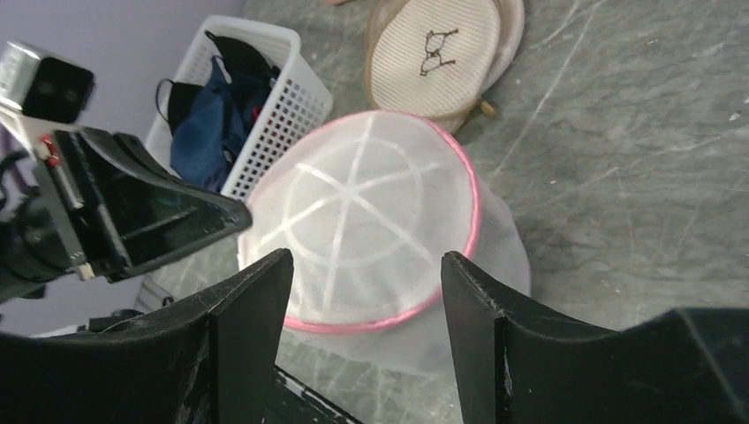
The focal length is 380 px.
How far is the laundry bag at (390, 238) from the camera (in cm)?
22.4
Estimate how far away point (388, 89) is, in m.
0.41
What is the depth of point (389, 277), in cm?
21.4
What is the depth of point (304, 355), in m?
0.44
